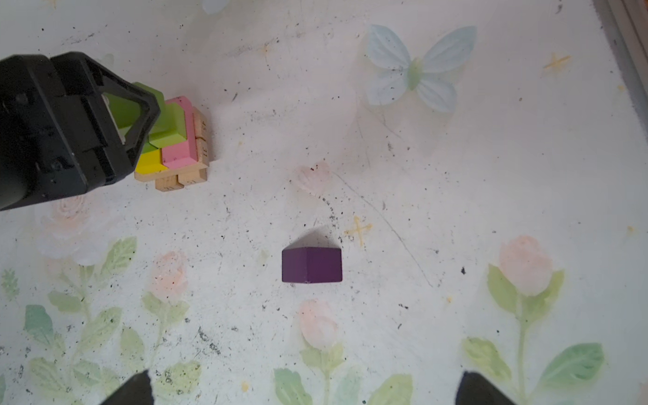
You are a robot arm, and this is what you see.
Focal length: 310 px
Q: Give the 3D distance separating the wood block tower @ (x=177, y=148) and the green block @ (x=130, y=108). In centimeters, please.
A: Approximately 6.3 cm.
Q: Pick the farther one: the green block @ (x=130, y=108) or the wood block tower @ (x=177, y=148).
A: Farther: the wood block tower
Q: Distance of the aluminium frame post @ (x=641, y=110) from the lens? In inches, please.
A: About 11.4 in from the camera.
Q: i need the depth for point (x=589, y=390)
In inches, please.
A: 10.0 in, roughly.
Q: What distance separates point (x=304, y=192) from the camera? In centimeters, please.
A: Estimated at 31.0 cm.
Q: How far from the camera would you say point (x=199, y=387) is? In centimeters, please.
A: About 28.8 cm from the camera.
